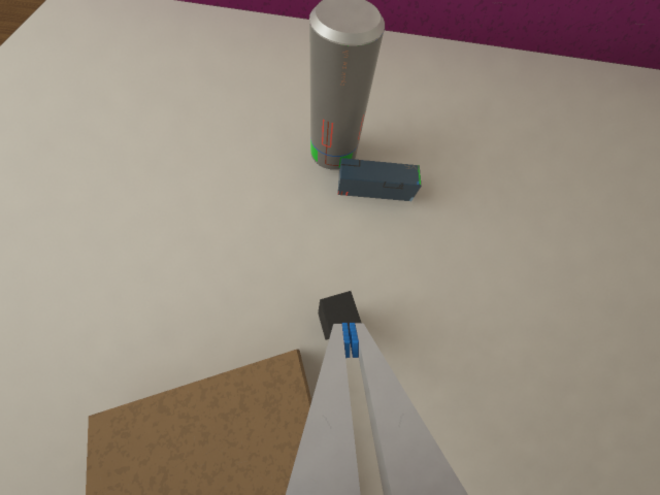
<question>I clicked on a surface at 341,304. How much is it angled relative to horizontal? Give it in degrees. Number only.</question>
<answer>0</answer>
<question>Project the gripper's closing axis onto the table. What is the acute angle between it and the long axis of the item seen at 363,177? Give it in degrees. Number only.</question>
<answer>5</answer>
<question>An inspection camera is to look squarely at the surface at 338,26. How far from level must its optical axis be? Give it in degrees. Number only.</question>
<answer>89</answer>
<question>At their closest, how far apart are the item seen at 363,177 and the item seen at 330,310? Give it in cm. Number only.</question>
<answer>12</answer>
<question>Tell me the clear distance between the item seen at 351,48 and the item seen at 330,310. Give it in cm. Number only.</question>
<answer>15</answer>
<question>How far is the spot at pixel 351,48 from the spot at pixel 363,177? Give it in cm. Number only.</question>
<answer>10</answer>
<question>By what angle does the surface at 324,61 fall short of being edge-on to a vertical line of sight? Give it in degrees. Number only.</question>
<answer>0</answer>
